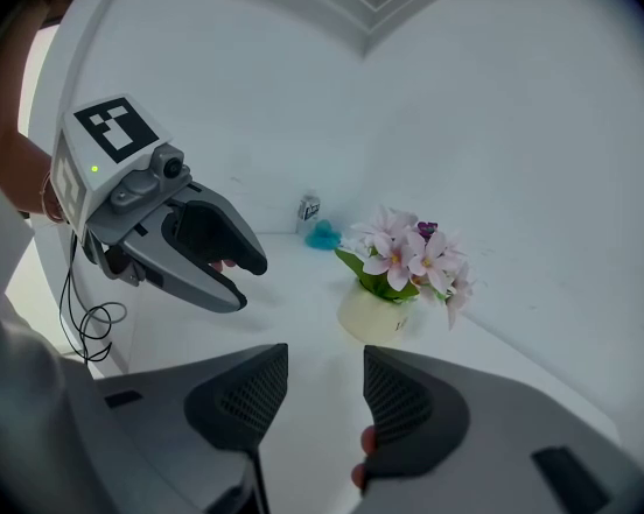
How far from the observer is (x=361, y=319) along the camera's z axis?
249 mm

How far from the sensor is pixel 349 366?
0.693 ft

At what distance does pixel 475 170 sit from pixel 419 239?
13.99 inches

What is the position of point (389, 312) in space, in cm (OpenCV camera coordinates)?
(9.4, 7.8, 23.1)

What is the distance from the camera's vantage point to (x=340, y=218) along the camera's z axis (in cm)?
71.6

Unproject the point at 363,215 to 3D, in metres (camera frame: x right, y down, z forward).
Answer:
(0.150, -0.154, 0.626)

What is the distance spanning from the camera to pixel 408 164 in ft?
1.51

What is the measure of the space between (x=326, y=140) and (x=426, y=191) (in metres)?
0.42

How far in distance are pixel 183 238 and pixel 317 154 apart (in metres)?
0.61

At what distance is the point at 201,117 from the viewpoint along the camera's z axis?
0.38 meters

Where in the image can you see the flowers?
(410, 259)

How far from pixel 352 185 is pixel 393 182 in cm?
17.5

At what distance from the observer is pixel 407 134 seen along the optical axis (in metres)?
0.44

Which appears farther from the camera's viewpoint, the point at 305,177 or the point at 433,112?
the point at 305,177

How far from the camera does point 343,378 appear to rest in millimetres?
194

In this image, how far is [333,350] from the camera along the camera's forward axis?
233 mm

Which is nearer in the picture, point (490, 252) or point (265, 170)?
point (490, 252)

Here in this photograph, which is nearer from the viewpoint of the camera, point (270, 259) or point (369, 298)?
point (369, 298)
